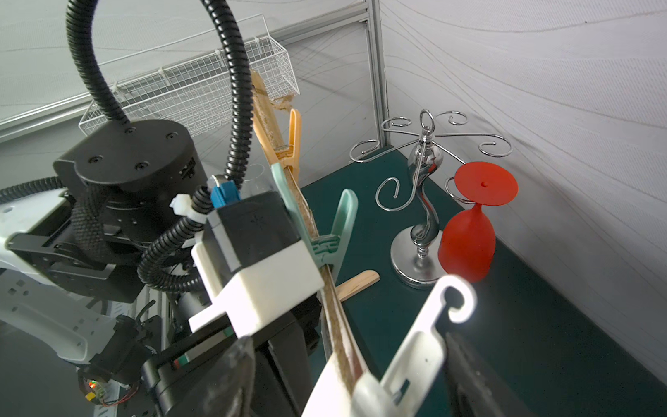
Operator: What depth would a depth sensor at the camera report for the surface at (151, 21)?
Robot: 53.3 cm.
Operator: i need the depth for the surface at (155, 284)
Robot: The depth is 17.0 cm.
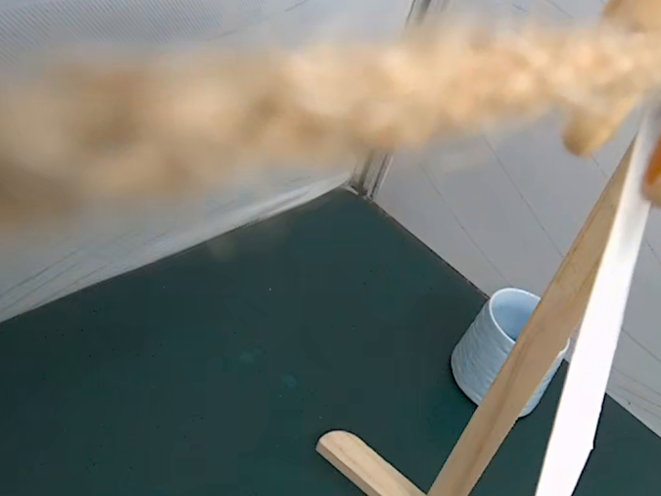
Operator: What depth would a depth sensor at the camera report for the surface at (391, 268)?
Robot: 77.6 cm.
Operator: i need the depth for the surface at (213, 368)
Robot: The depth is 59.0 cm.
